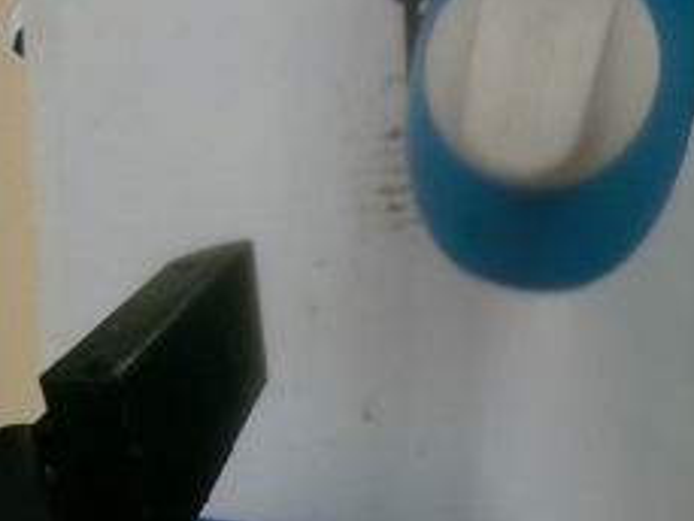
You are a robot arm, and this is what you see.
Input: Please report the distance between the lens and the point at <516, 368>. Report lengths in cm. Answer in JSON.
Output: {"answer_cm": 39.4}
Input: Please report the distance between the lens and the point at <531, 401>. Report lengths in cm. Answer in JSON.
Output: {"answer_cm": 39.3}
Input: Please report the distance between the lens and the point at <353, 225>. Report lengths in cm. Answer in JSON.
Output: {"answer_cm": 42.1}
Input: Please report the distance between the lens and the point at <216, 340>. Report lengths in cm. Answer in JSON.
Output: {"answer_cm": 9.2}
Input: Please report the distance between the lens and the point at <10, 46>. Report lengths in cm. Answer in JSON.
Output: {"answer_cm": 51.3}
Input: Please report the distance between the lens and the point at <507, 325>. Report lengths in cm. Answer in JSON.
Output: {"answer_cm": 39.4}
